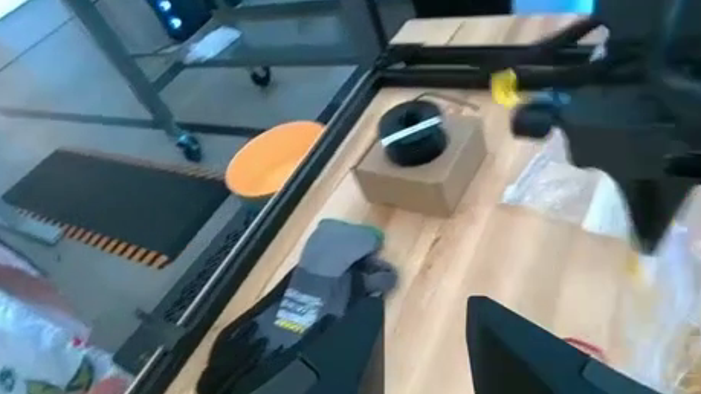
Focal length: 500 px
Does the small cardboard box @ [423, 188] lie closer than 0.2 m to the tips of the claw? True or false?

False

